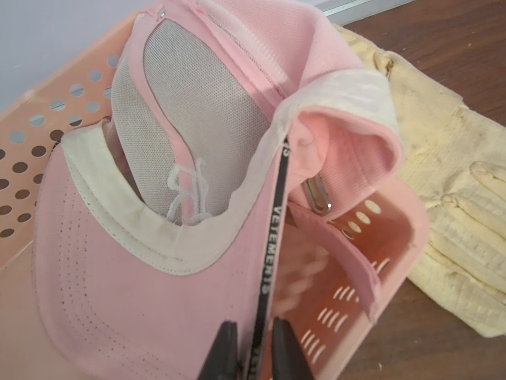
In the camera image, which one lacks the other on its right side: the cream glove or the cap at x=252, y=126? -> the cream glove
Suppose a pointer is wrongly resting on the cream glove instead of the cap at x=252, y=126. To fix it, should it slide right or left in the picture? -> left
